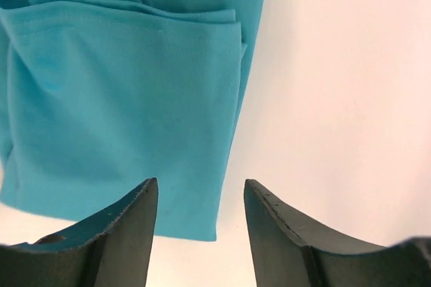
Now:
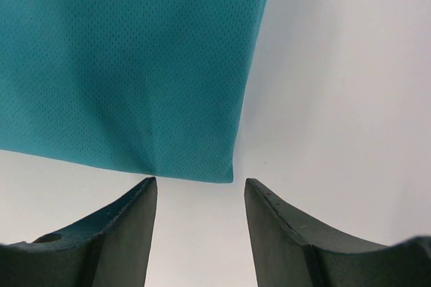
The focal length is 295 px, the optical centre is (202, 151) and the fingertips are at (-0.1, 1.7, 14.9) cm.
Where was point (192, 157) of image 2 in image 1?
[192, 223]
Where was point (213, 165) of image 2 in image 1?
[204, 228]
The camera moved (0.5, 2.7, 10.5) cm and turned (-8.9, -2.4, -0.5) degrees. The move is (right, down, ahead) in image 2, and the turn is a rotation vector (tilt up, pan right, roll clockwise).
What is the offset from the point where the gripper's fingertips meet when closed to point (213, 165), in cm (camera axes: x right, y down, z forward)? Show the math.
Same point in image 1: (204, 228)
Lens distortion: too large to triangulate
Estimated depth ≈ 15.2 cm
Right of the camera = (x - centre x) · depth / focal length = (213 - 202) · 15.2 / 295 = 0.6 cm
Down from the camera = (y - centre y) · depth / focal length = (165 - 151) · 15.2 / 295 = 0.7 cm
From the fingertips = (right, down, depth) - fingertips = (0.6, 0.7, 15.2) - (-0.1, 1.7, 14.9) = (0.7, -1.0, 0.3) cm
Is that point where the fingertips would close? maybe
